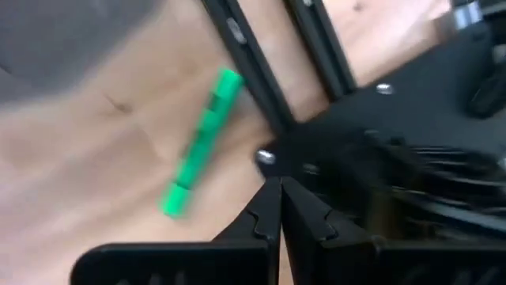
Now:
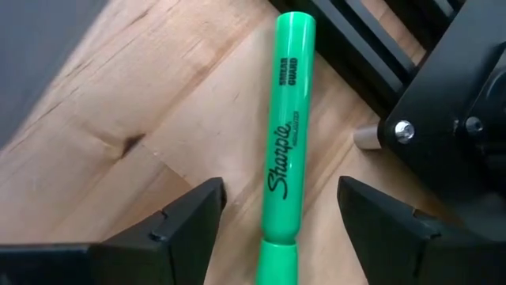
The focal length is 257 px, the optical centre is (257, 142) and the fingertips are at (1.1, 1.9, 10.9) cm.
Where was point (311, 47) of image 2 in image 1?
[228, 93]
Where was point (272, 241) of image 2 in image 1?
[178, 184]
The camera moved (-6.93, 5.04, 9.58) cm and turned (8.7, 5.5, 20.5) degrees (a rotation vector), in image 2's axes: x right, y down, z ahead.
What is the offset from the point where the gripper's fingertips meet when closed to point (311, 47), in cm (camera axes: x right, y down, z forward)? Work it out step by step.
In image 1: (228, 93)
Lens distortion: small
With the camera's turn undone = (228, 93) rotated by (-8.7, -5.5, -20.5) degrees = (195, 149)
Shift in x = 195 - 311 = -116 px
Pixels from centre = 195 - 257 = -62 px
Depth = (focal length × move right - pixels from centre × move ahead) / shift = (257 × (-6.93) - (-62) × 9.58) / (-116) = (-1781.01 - (-593.96)) / (-116) = -1187.05 / (-116) = 10.2 cm
Right of the camera = (x - centre x) × depth / focal length = (311 - 257) × 10.2 / 257 = 2.1 cm
Down from the camera = (y - centre y) × depth / focal length = (47 - 142) × 10.2 / 257 = -3.8 cm
Offset = (right, down, depth) - fingertips = (2.1, -3.8, 10.2) - (1.1, 1.9, 10.9) = (1.0, -5.7, -0.7) cm
Between the fingers? no
